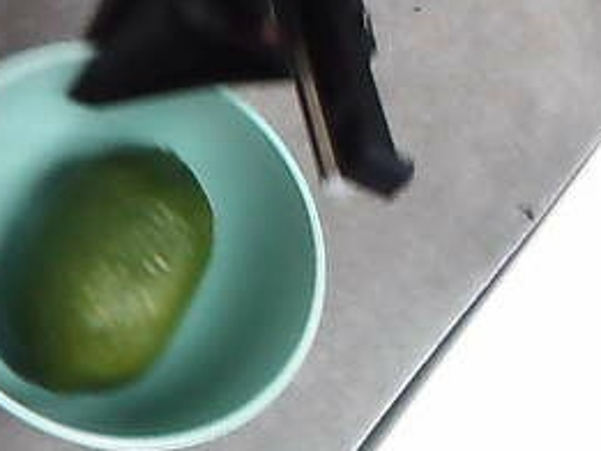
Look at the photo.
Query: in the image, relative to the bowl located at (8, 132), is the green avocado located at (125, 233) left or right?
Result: right
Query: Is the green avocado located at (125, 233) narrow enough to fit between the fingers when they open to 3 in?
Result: yes
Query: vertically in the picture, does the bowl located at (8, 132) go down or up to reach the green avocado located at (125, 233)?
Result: down
